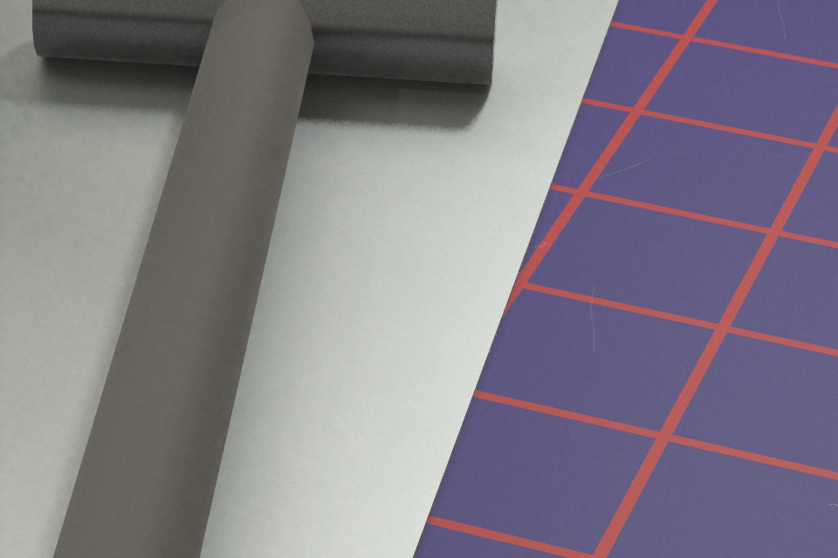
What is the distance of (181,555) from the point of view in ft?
1.586

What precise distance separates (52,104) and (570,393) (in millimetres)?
166

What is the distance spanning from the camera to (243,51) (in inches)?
25.26

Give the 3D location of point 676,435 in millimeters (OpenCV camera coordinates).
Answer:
(51, 31, 560)

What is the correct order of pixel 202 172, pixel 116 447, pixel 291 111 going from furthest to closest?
1. pixel 291 111
2. pixel 202 172
3. pixel 116 447

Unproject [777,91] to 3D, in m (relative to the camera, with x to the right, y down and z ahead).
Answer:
(0.088, -0.046, 0.695)

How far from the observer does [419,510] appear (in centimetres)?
53.2

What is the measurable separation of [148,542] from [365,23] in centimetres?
22.3

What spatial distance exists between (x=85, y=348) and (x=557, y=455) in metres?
0.100

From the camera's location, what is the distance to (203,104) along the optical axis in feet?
2.041

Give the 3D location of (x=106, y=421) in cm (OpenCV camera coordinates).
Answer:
(-5.6, 2.6, 51.3)

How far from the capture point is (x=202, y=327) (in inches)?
21.24

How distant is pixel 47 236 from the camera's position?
24.26 inches

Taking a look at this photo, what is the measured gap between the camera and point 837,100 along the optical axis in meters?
0.692

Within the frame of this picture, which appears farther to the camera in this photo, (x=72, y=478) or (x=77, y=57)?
(x=77, y=57)

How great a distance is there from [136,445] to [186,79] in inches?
7.84

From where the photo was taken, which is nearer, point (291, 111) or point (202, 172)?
point (202, 172)

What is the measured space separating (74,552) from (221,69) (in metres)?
0.185

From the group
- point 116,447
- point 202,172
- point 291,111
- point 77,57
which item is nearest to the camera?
point 116,447

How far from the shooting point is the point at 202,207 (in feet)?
1.895

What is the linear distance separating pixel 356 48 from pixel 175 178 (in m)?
0.094

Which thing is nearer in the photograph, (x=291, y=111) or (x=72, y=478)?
(x=72, y=478)

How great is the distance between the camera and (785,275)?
24.28 inches
